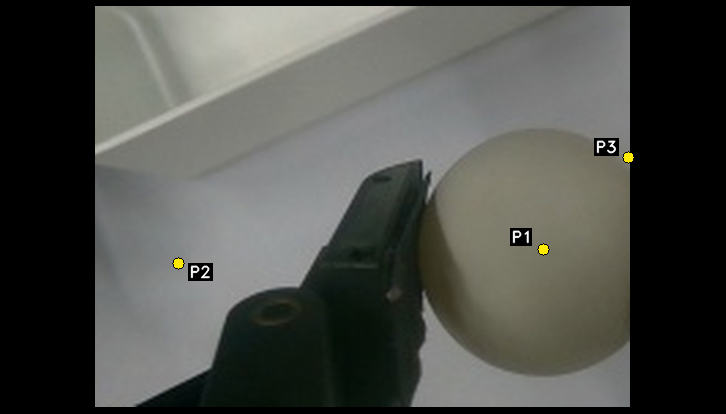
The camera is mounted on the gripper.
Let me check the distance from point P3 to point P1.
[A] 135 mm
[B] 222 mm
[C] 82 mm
B
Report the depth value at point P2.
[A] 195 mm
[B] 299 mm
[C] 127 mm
B
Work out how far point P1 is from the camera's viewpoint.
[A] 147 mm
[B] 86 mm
B
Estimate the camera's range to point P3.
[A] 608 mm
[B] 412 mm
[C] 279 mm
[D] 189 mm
C
